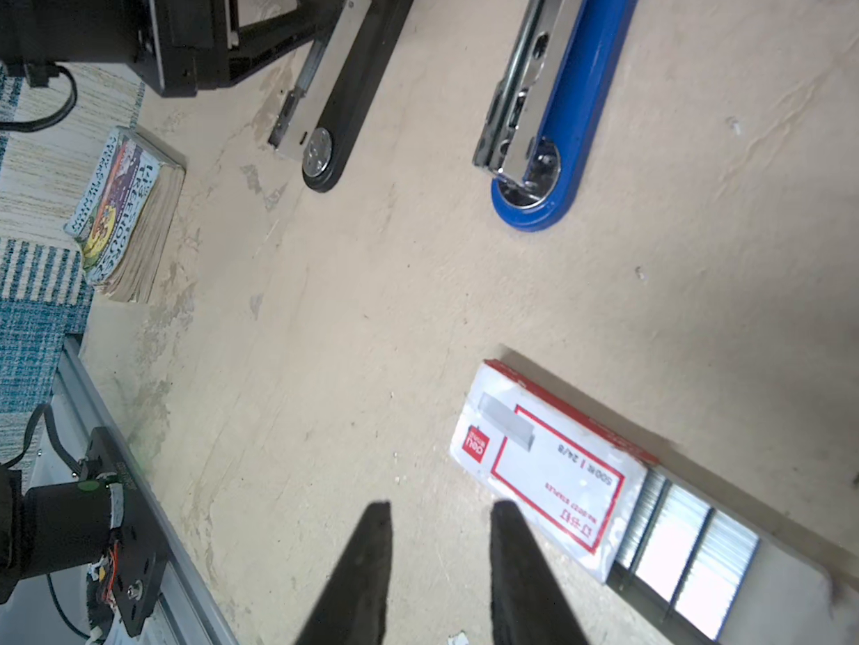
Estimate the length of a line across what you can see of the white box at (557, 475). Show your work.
Actual size ~ 6.7 cm
Endpoints: (460, 415), (628, 519)
Apparent size = sqrt((628 - 460)**2 + (519 - 415)**2) = 198 px
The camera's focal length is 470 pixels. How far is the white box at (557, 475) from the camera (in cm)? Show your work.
Distance from the camera = focal length * actual size / apparent size = 470 * 6.7 / 198 = 15.9 cm
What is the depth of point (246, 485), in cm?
30.1
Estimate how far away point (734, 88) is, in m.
0.154
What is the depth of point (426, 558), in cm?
20.4
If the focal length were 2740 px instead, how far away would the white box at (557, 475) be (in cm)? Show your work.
Distance from the camera = focal length * actual size / apparent size = 2740 * 6.7 / 198 = 92.7 cm
